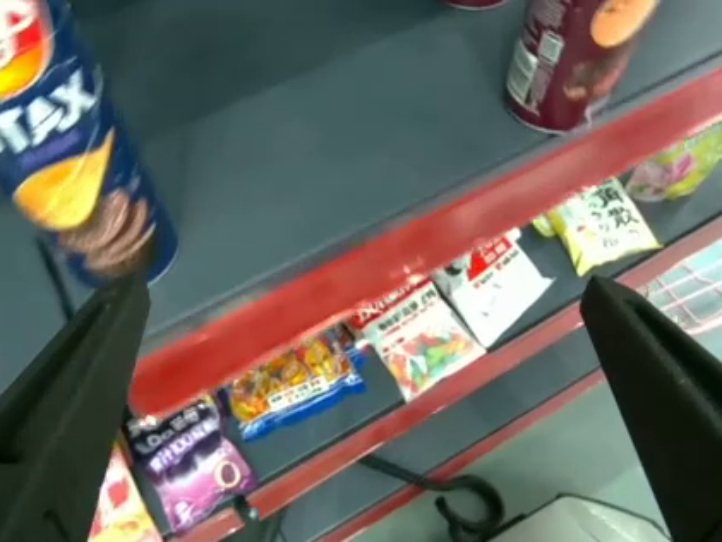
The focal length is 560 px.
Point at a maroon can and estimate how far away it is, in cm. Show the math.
Location: (573, 48)
Edge pixels: (520, 39), (621, 73)
Size in the image = √((621 − 520)² + (73 − 39)²) = 107 px
True size ≈ 6.1 cm
Depth = focal length × true size ÷ size in the image = 560 × 6.1 ÷ 107 = 31.9 cm
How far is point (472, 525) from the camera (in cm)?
108.4
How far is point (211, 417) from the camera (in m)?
0.700
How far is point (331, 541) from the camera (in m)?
1.050
